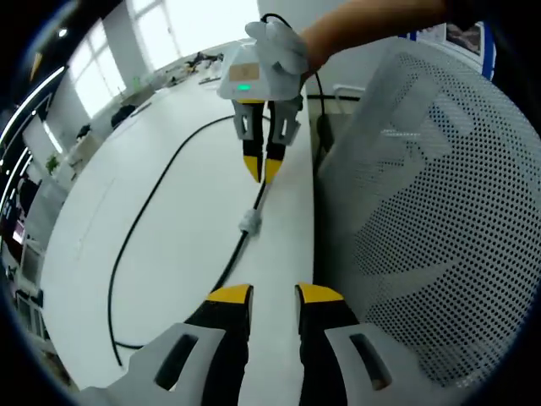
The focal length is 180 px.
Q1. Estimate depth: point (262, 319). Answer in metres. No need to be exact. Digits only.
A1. 0.17

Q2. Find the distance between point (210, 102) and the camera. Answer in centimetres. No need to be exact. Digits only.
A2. 53

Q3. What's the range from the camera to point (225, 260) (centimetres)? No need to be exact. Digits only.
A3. 22

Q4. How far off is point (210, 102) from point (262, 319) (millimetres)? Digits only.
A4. 646

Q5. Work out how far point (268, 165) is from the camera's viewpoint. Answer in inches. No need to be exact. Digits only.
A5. 9

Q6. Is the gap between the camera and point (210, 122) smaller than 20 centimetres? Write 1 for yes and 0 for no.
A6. 0

